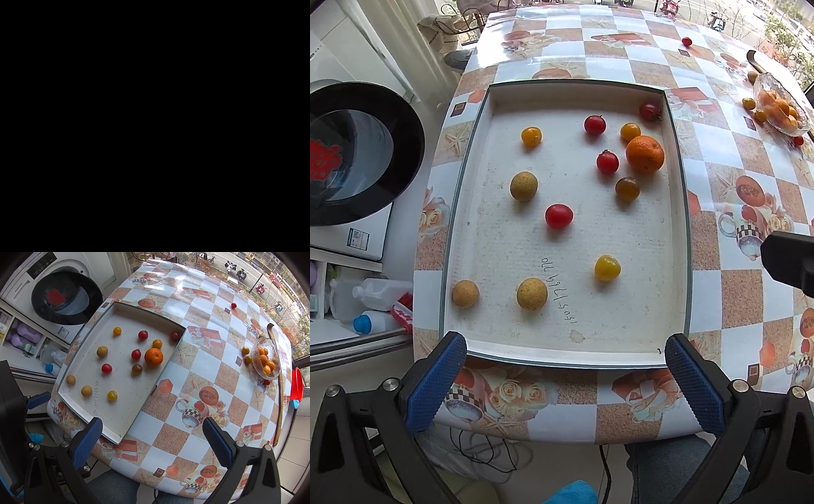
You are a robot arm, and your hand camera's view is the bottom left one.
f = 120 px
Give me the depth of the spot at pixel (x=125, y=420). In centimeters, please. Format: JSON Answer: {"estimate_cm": 25.4}
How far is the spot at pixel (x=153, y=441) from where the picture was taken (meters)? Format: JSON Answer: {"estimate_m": 0.248}
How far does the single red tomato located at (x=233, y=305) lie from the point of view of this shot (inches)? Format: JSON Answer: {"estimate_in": 10.5}
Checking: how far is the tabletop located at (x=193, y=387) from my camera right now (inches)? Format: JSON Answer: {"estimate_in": 10.1}
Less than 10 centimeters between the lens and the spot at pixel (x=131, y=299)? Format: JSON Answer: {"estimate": false}
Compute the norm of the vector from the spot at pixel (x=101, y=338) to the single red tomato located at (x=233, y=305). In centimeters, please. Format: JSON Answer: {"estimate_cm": 43.9}
